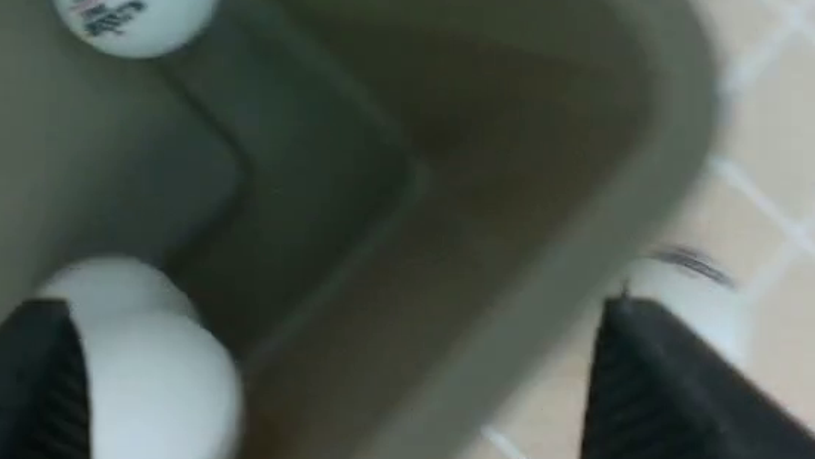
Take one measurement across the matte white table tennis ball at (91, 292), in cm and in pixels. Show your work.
Physical size ≈ 3.0 cm
Opposite edges: (45, 297), (175, 284)
Size in pixels = sqrt((175 - 45)^2 + (297 - 284)^2) = 131 px
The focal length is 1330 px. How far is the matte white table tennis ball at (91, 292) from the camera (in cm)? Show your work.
Depth = focal length * physical size / size in pixels = 1330 * 3.0 / 131 = 30.5 cm
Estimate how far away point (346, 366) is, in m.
0.29
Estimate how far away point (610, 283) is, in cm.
26.1
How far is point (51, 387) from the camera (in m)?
0.10
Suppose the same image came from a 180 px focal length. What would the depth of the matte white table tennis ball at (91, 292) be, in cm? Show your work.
Depth = focal length * physical size / size in pixels = 180 * 3.0 / 131 = 4.1 cm
